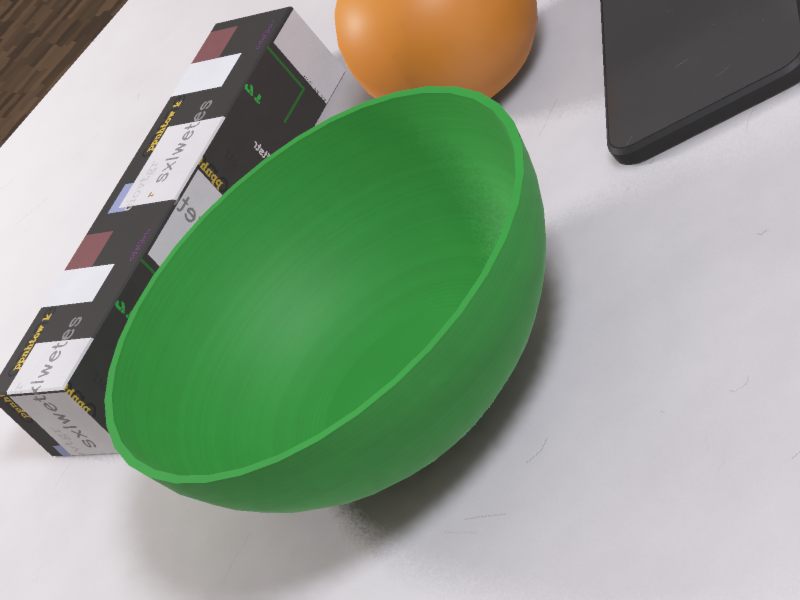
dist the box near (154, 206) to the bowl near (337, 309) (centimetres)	11.0
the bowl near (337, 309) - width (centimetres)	15.3
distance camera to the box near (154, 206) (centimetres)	92.6
